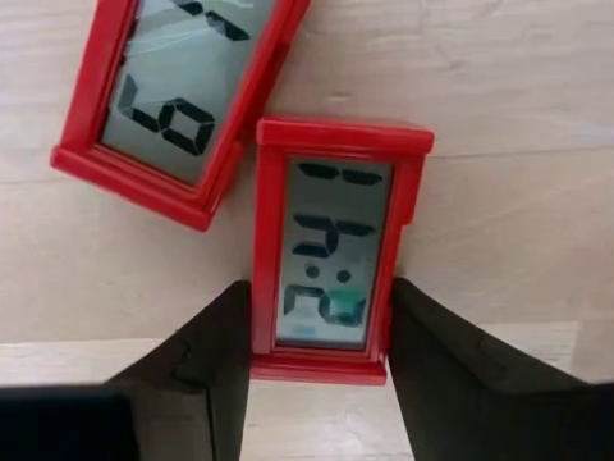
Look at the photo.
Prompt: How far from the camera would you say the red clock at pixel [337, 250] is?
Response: The red clock at pixel [337, 250] sits about 91 mm away.

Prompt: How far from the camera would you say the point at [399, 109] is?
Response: The point at [399, 109] sits about 85 mm away.

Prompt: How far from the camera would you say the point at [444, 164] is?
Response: The point at [444, 164] sits about 90 mm away.

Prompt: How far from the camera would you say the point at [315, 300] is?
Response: The point at [315, 300] sits about 95 mm away.

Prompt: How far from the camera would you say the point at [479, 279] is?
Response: The point at [479, 279] sits about 99 mm away.

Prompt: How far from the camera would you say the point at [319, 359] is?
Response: The point at [319, 359] sits about 99 mm away.

